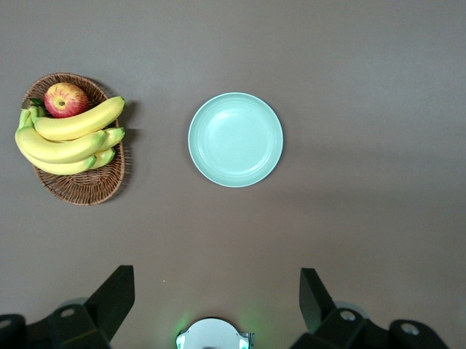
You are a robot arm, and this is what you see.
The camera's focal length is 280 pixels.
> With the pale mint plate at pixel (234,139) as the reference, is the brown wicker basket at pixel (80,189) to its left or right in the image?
Left.
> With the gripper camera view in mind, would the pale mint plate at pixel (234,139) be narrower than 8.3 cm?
No.
